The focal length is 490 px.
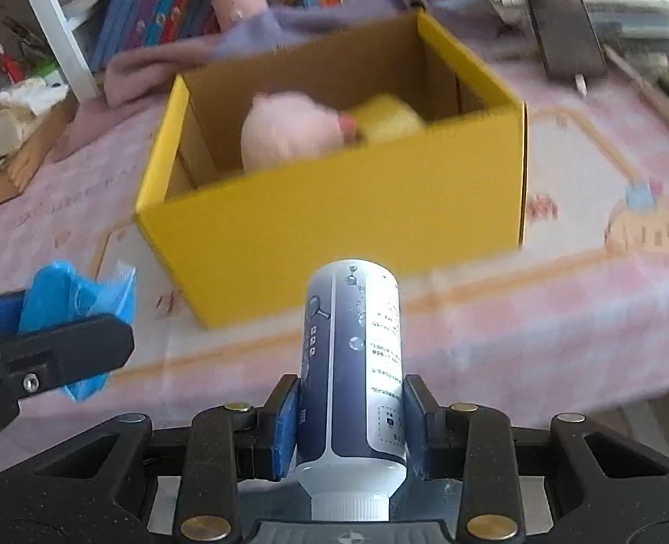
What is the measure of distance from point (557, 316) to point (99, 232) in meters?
0.45

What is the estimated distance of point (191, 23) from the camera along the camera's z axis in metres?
0.75

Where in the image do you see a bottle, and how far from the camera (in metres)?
[355, 358], 0.129 metres

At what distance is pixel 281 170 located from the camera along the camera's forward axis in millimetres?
266

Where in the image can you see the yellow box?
(337, 200)

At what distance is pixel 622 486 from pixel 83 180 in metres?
0.67

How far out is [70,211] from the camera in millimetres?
538

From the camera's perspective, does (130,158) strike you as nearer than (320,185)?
No

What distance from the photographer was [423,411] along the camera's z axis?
0.338 ft

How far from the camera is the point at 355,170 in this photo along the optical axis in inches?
10.78

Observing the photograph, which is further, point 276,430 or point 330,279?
point 330,279

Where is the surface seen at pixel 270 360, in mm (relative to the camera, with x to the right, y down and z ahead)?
(-44, 60, 328)

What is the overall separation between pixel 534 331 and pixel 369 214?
0.13 m

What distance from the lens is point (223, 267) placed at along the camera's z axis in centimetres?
31.2

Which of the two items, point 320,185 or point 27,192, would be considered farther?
point 27,192

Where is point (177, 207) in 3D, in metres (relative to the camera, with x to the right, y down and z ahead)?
(-0.091, -0.037, 0.272)

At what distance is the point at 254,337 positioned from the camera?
344mm

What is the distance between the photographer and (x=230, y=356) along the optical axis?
338 millimetres

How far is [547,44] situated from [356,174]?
1.251 feet
